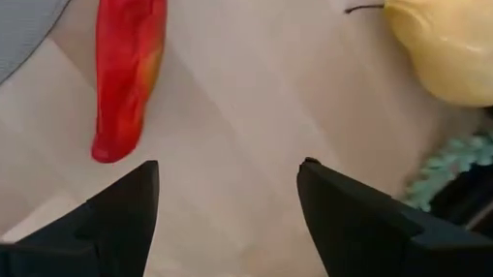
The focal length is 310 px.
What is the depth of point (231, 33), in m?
0.18
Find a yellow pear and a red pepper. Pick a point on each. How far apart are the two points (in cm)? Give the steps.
Yellow pear: pixel (449, 15), depth ≈ 17.0 cm
Red pepper: pixel (131, 25), depth ≈ 13.9 cm
Gap across the image ≈ 16.9 cm
Depth gap = 17.0 - 13.9 = 3.1 cm
Total distance = sqrt(gap across the image^2 + depth gap^2) = sqrt(16.9^2 + 3.1^2) = 17.2 cm
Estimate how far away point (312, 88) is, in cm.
20.2
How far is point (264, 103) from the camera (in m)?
0.20
